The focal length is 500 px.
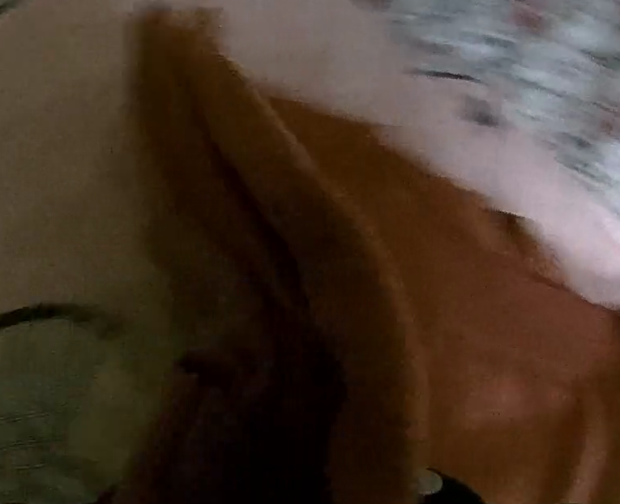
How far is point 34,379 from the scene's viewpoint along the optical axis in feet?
0.511

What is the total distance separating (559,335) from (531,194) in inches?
5.40

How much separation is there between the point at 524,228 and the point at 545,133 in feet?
0.513

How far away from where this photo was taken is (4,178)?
0.183 m

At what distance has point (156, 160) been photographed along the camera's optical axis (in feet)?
0.687

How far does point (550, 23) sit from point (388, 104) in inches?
7.25

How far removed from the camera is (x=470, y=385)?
255 millimetres

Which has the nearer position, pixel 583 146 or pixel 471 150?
pixel 471 150

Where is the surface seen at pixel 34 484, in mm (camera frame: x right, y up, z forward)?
(-92, -79, 137)

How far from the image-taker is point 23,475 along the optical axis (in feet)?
0.449

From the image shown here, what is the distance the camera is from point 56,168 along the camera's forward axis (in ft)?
0.649

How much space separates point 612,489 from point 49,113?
41.9cm

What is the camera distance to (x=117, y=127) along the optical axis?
22.0 cm

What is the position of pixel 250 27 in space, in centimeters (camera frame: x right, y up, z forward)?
(-3.7, 14.5, 30.0)

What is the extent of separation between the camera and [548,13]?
361 mm

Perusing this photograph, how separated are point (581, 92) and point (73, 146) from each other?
0.423 meters

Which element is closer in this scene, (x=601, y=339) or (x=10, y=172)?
(x=10, y=172)

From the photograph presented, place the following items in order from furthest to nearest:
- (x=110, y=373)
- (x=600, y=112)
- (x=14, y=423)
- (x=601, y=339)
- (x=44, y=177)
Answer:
1. (x=600, y=112)
2. (x=601, y=339)
3. (x=44, y=177)
4. (x=110, y=373)
5. (x=14, y=423)

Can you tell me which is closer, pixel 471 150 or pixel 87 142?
pixel 87 142

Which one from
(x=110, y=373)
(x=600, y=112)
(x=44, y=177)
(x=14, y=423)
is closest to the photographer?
(x=14, y=423)

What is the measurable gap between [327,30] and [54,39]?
194mm

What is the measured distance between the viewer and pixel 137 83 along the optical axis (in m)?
0.231

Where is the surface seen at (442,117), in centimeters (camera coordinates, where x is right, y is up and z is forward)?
(10.1, 10.2, 36.3)
